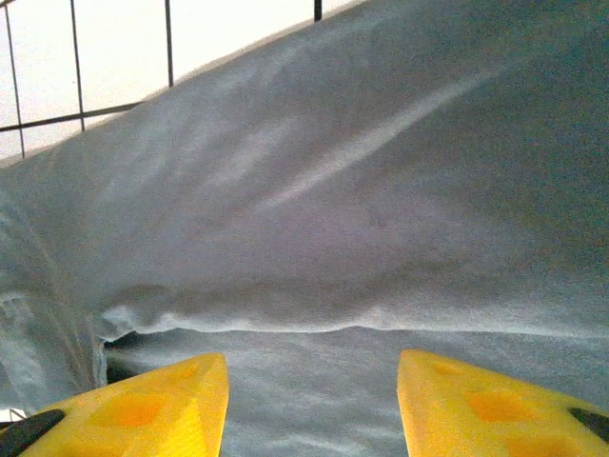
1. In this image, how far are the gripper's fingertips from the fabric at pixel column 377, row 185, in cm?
The fabric at pixel column 377, row 185 is 9.2 cm away.
